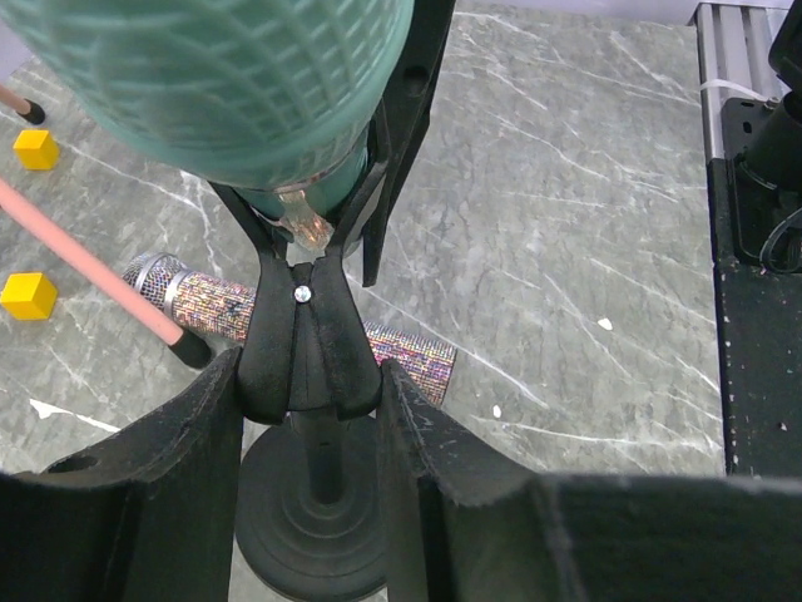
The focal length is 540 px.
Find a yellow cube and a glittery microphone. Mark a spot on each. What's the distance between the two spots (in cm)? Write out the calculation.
Yellow cube: at (28, 295), depth ≈ 38.3 cm
Glittery microphone: at (204, 301), depth ≈ 35.4 cm
Gap across the image ≈ 13.4 cm
Depth gap = 38.3 − 35.4 = 2.9 cm
Distance = √(gap across the image² + depth gap²) = √(13.4² + 2.9²) = 13.7 cm
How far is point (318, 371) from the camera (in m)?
0.13
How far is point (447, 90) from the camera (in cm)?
53.9
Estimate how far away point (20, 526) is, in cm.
4.4
